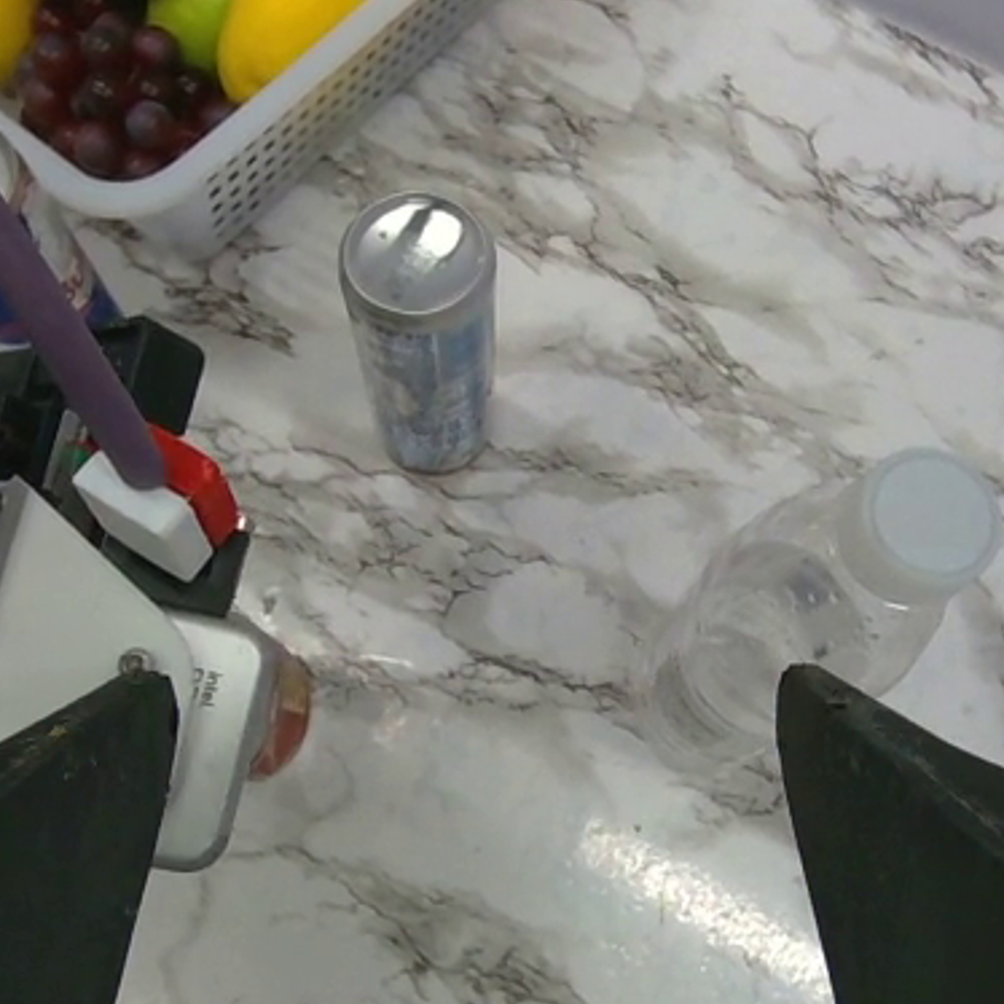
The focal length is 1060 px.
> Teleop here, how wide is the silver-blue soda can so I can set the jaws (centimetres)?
5.0
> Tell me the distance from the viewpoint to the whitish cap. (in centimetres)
22.4
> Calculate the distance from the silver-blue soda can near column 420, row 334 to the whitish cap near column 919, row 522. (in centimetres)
18.1
